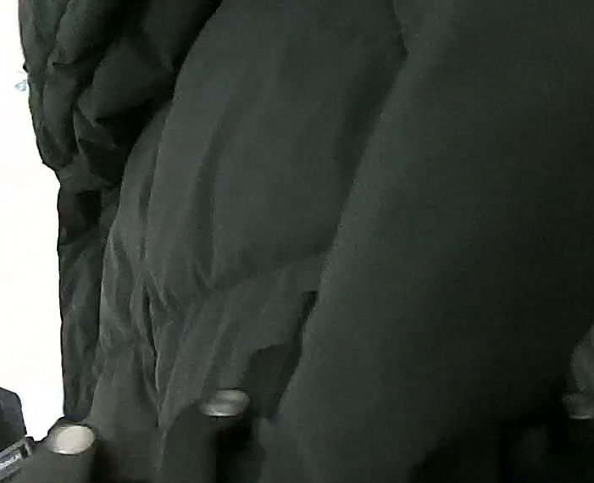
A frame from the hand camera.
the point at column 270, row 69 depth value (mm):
203
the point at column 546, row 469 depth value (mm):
73
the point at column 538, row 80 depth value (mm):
78
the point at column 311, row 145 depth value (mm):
175
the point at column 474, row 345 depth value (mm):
79
